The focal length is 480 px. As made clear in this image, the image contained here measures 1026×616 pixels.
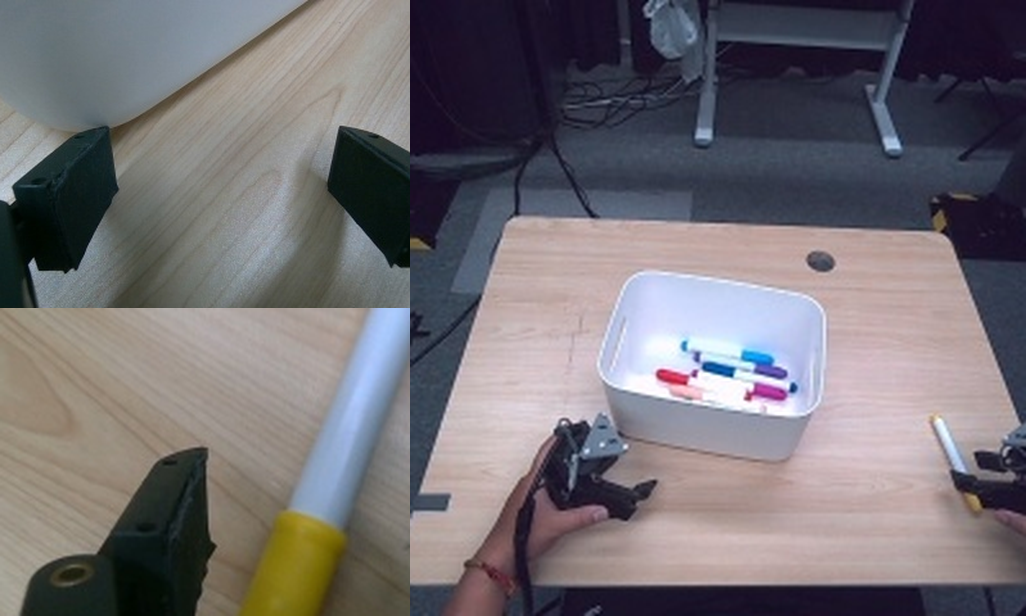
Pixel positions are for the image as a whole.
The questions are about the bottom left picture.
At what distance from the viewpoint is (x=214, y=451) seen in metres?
0.132

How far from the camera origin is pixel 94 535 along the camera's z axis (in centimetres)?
13.0

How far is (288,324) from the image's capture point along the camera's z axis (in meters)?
0.140

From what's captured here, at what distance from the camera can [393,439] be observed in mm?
124

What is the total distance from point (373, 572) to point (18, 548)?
9.0 cm

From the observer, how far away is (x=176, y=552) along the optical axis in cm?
7.0

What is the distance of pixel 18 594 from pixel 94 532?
0.076 feet

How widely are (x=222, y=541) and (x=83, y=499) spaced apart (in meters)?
0.039

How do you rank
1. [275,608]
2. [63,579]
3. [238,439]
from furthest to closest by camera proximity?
[238,439] → [275,608] → [63,579]

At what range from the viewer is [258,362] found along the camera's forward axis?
138 millimetres

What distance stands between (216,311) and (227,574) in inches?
3.06

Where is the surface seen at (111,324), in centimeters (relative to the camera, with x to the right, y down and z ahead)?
(-2.7, -4.2, 15.0)

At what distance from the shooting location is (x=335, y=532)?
11.1 cm

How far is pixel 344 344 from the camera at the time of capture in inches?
5.33

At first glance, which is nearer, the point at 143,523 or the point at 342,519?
the point at 143,523

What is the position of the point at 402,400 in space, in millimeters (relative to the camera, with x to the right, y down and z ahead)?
(55, -17, 127)

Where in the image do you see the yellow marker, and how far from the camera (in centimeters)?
(353, 451), 11.6 centimeters

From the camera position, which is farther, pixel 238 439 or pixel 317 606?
pixel 238 439
